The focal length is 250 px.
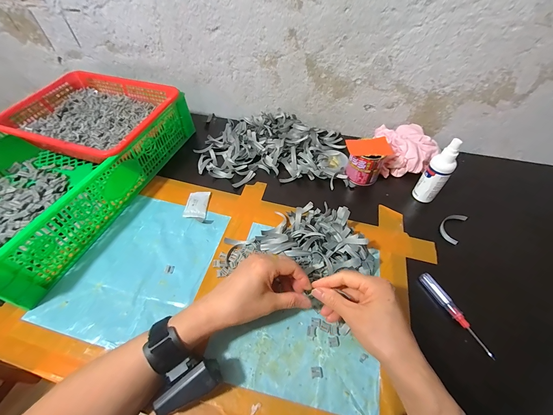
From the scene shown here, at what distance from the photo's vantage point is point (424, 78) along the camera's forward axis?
49.5 centimetres

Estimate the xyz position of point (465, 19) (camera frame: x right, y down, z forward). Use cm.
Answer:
(31.1, -30.9, 41.5)

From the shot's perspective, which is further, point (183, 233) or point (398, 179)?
point (398, 179)

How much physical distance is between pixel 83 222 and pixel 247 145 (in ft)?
1.124

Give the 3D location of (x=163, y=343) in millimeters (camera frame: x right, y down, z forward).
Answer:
(-121, 146, 270)

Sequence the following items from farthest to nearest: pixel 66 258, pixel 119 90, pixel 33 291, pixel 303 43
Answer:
pixel 119 90
pixel 303 43
pixel 66 258
pixel 33 291

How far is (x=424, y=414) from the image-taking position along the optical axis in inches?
9.30

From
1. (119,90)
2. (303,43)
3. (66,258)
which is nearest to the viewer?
(66,258)

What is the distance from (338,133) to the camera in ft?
2.050

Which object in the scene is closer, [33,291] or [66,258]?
[33,291]

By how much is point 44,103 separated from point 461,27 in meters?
0.829

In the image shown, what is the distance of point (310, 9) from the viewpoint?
0.460 m

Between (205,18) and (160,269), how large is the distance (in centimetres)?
50.1

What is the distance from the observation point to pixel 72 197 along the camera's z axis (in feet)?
1.238

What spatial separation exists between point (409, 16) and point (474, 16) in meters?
0.097

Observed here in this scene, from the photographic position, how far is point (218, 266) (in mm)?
400

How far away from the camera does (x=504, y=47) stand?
427 millimetres

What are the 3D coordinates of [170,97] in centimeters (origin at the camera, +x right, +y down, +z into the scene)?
(-21.7, -22.7, 51.9)

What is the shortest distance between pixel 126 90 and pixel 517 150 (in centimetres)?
88.2

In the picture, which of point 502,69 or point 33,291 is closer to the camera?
point 33,291

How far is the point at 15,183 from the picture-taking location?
493 millimetres

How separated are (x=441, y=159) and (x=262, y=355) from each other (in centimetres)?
41.3

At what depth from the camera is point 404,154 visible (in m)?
0.511
